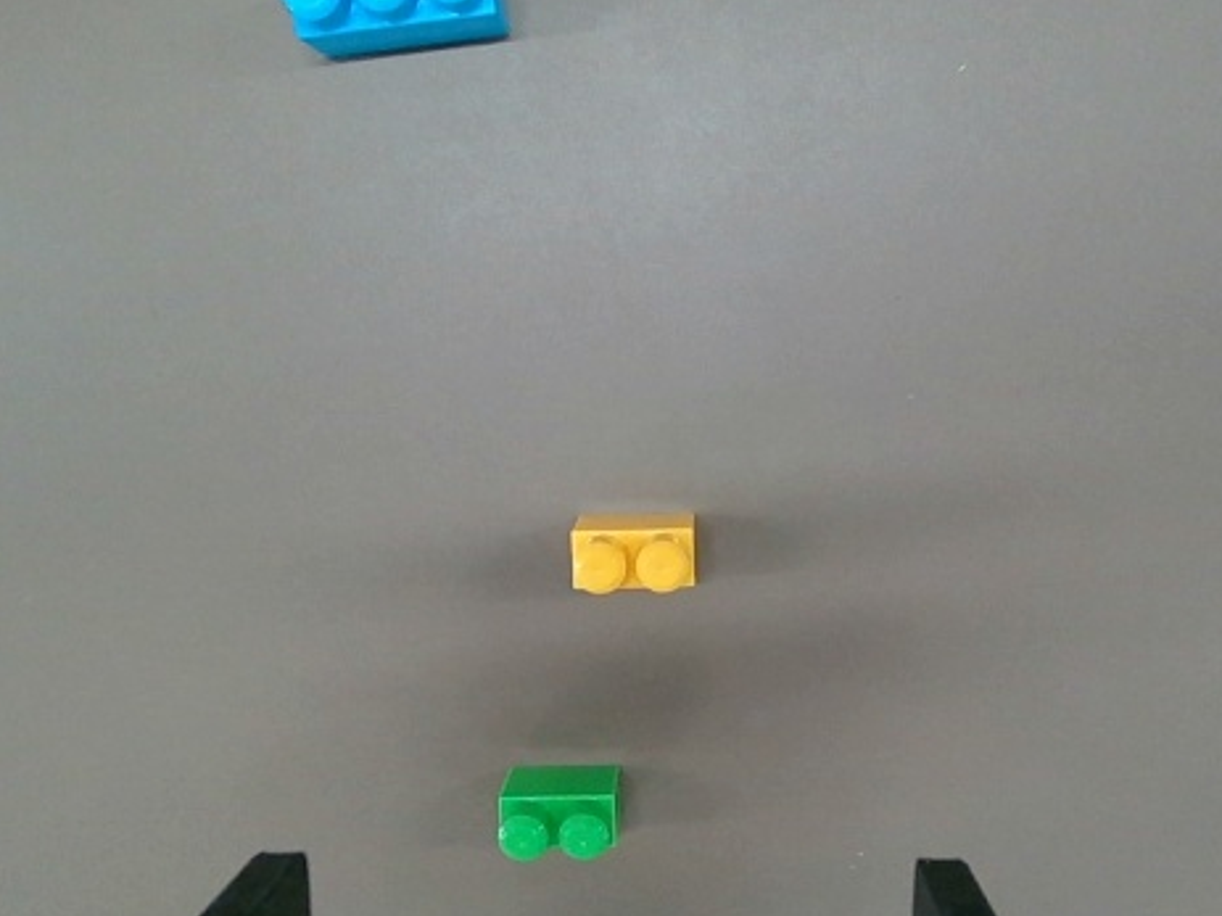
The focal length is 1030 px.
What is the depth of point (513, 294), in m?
0.527
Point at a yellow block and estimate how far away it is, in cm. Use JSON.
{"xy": [624, 550], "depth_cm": 51.1}
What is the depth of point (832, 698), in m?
0.570
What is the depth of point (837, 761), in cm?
57.8
